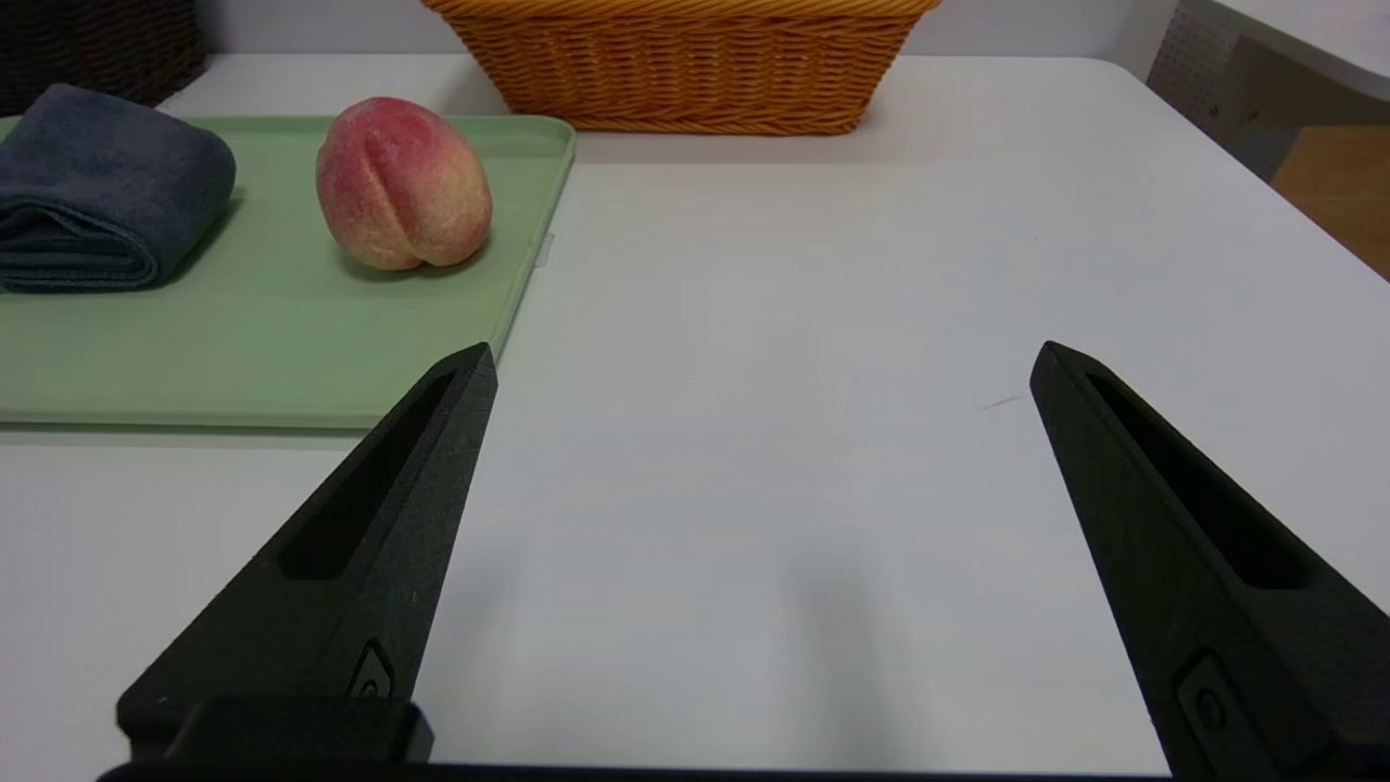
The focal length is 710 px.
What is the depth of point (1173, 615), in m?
0.08
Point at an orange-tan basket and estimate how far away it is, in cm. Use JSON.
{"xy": [684, 66], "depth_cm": 41.4}
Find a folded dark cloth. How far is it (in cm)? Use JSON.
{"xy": [98, 185], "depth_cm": 30.4}
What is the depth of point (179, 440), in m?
0.26
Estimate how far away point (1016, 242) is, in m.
0.36
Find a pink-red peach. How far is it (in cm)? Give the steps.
Location: (403, 183)
Opposite edges: (396, 97), (410, 269)
Apparent size = sqrt((410 - 396)**2 + (269 - 97)**2) = 173 px
True size ~ 7.3 cm
Distance = focal length * true size / apparent size = 710 * 7.3 / 173 = 30.0 cm
